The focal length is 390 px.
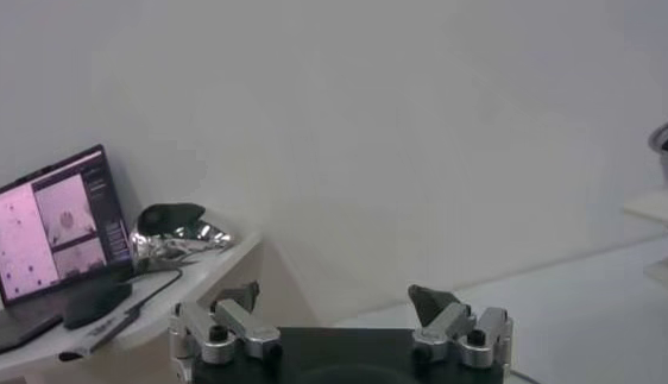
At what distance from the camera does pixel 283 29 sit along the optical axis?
0.66 metres

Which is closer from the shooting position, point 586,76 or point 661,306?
point 661,306

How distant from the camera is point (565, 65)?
59.3 cm

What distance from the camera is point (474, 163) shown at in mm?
641

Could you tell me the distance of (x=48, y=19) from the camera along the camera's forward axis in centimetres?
73.2

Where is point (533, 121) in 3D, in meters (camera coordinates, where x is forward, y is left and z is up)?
(0.615, -0.308, 0.108)

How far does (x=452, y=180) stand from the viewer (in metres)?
0.65

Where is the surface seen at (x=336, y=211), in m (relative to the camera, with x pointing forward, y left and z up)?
(0.698, -0.004, -0.034)

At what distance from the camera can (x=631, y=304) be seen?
19.15 inches

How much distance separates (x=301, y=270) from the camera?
2.406ft

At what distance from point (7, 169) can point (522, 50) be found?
1.03m

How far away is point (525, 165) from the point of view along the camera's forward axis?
0.63 meters

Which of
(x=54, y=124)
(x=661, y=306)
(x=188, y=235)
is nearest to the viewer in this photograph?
(x=661, y=306)

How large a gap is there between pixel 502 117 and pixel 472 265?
24.9 cm

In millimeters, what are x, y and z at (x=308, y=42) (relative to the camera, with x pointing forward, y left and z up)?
(653, 43, 249)

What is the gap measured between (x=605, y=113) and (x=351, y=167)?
1.292 ft

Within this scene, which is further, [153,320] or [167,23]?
[167,23]

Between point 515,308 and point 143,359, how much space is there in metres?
0.75

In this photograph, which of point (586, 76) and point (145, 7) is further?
point (145, 7)

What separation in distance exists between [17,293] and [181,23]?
2.226ft

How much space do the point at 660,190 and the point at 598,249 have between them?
38.3 centimetres

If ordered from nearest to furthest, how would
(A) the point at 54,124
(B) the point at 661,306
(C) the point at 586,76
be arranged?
(B) the point at 661,306 < (C) the point at 586,76 < (A) the point at 54,124

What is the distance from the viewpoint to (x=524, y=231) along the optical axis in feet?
2.12
